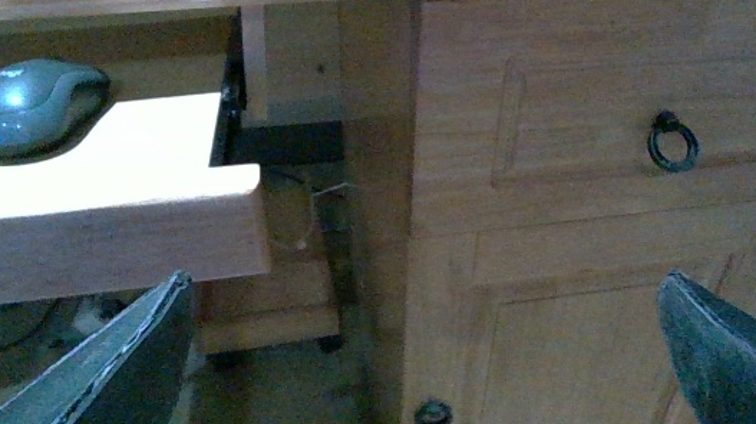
Taken left-right from the claw, the mouse is located eighteen centimetres to the left.
